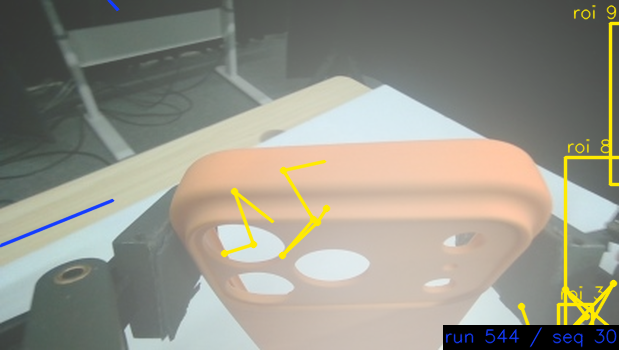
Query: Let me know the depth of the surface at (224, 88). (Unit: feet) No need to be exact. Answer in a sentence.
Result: The surface at (224, 88) lies at roughly 6 feet from the camera.
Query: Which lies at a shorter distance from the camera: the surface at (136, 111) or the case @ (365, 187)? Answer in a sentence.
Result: Out of the surface at (136, 111) and the case @ (365, 187), closest to the camera is the case @ (365, 187).
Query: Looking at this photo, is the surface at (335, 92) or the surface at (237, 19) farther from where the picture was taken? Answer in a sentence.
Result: Of the surface at (335, 92) and the surface at (237, 19), the one with the larger depth is the surface at (237, 19).
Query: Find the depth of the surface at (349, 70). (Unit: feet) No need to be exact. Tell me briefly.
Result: The depth of the surface at (349, 70) is 5 feet.
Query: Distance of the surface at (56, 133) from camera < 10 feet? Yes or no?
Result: yes
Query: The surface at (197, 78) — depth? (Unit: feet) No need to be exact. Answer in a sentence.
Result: From the viewpoint of this photo, the surface at (197, 78) is 6 feet away.
